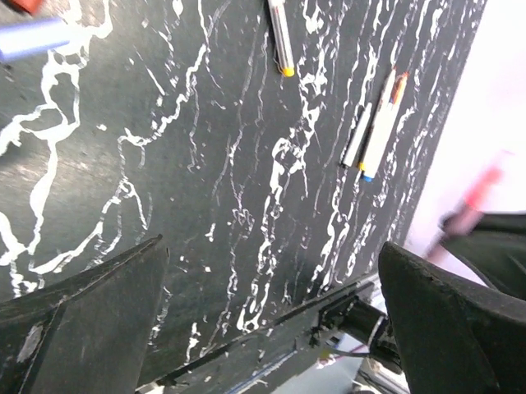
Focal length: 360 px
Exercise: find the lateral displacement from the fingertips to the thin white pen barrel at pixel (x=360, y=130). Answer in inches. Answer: 4.0 in to the right
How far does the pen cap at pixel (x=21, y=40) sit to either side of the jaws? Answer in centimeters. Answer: 10.6 cm to the left
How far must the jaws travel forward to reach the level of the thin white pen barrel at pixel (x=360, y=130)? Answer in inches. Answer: Roughly 10.2 in
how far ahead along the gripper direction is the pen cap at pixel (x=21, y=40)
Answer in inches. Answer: Roughly 2.6 in
